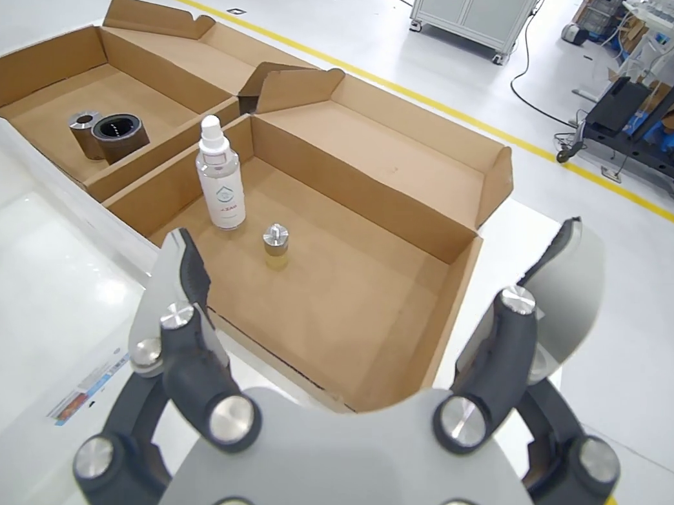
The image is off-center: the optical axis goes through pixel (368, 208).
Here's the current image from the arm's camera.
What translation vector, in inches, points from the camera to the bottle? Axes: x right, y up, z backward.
(-5.5, 0.9, -11.9)
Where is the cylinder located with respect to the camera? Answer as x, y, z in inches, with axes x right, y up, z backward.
(-13.2, 3.5, -14.1)
